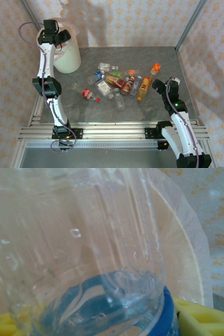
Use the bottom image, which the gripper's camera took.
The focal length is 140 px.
The front-to-back separation from the surface at [207, 313] back to the surface at [215, 206] is 17.6 centimeters.
Of the two, the surface at [221, 239] and the surface at [191, 204], the one nearest the camera is the surface at [191, 204].
Between the surface at [213, 270] and the surface at [171, 175], the one that lies farther from the camera is the surface at [213, 270].
